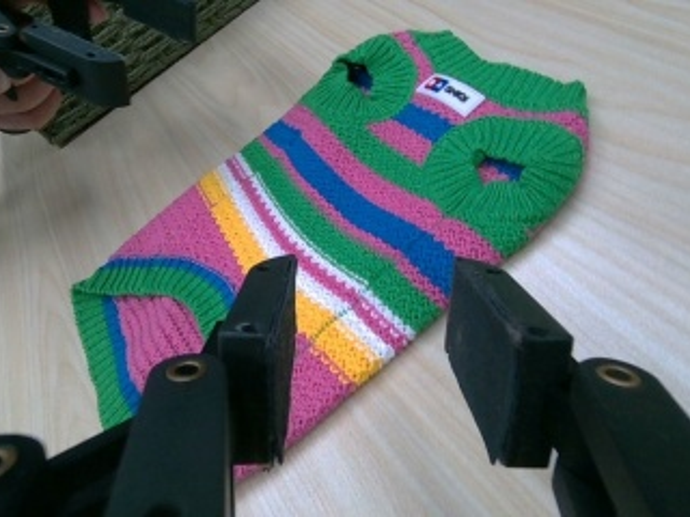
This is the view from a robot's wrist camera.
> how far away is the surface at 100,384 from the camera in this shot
22.9 centimetres.
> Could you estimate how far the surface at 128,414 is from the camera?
21.1 centimetres.
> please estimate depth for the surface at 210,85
34.4 centimetres.
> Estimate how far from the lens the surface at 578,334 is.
17.0 centimetres.
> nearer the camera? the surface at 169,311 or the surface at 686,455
The surface at 686,455.
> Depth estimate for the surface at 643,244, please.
17.9 centimetres.
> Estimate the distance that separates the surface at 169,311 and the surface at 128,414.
5.2 centimetres.
